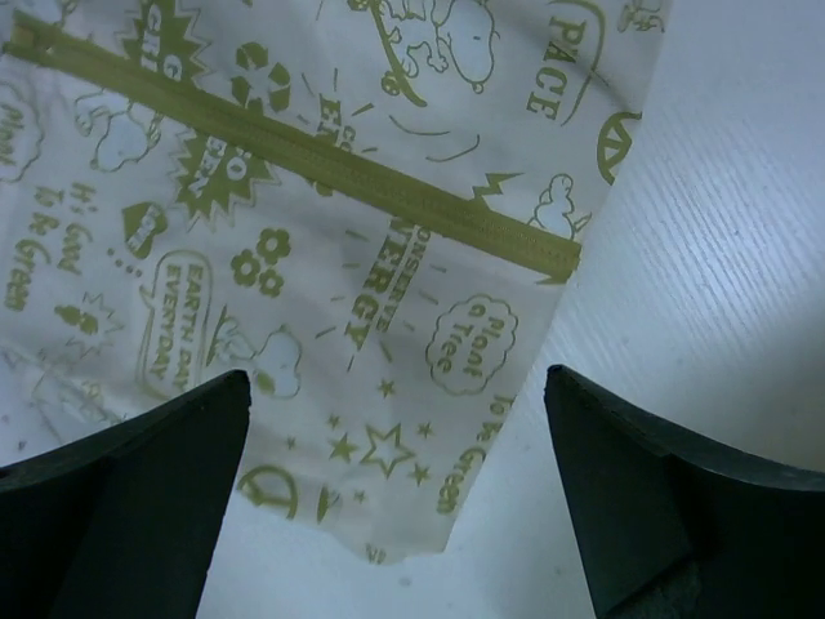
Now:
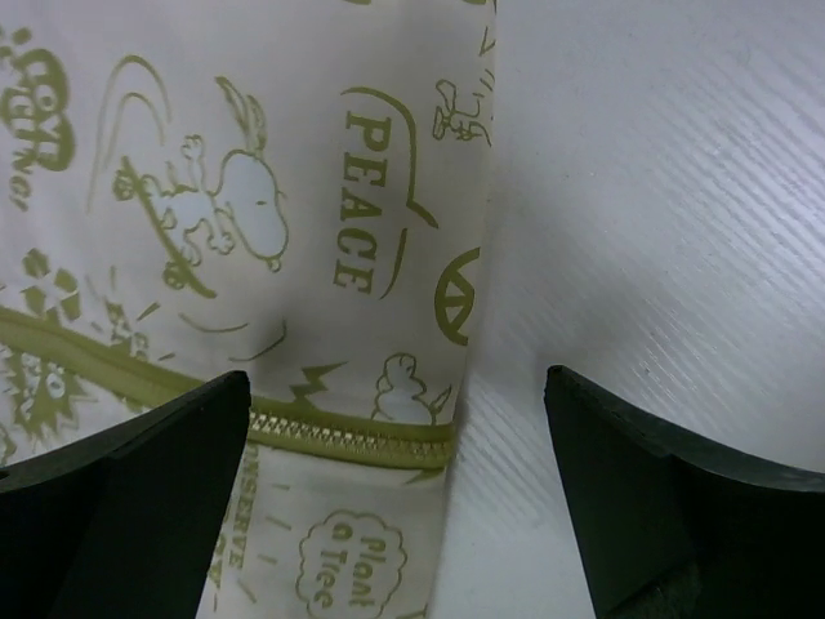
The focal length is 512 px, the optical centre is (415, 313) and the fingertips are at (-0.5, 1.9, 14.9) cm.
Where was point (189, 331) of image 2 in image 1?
[395, 130]
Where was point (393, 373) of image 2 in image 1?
[556, 189]
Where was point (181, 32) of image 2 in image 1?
out of view
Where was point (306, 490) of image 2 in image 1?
[459, 274]
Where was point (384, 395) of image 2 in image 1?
[543, 206]
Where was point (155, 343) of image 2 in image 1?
[360, 138]
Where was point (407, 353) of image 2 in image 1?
[569, 176]
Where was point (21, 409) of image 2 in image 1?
[190, 188]
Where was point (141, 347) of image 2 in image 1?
[347, 139]
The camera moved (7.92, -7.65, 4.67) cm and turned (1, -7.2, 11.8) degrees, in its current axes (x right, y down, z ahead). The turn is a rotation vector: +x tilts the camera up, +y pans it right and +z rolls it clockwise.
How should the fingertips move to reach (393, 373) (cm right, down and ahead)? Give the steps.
Match in image 1: (556, 189)
Lens distortion: small
Corrected for the turn = (556, 189) rotated by (-1, 7.2, -11.8) degrees = (598, 160)
Parallax in y = 160 - 373 = -213 px
Pixels from centre = 160 - 313 = -153 px
Depth = (focal length * move down - pixels from centre * move ahead) / parallax = (512 * (-7.65) - (-153) * 4.67) / (-213) = (-3916.8 - (-714.51)) / (-213) = -3202.29 / (-213) = 15.0 cm
Right of the camera = (x - centre x) * depth / focal length = (393 - 415) * 15.0 / 512 = -0.6 cm
Down from the camera = (y - centre y) * depth / focal length = (373 - 313) * 15.0 / 512 = 1.8 cm
Offset = (right, down, depth) - fingertips = (-0.6, 1.8, 15.0) - (-0.5, 1.9, 14.9) = (-0.1, -0.1, 0.1) cm
If I closed now, would that point be between the fingertips? yes
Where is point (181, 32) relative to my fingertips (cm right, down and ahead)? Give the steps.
Match in image 1: out of view, so can't triangulate
Depth by eye: about 13.5 cm
Right of the camera: about -6.3 cm
Down from the camera: about -7.5 cm
Offset = (right, down, depth) - fingertips = (-6.3, -7.5, 13.5) - (-0.5, 1.9, 14.9) = (-5.8, -9.4, -1.4) cm
If I closed now, would that point be between the fingertips? no
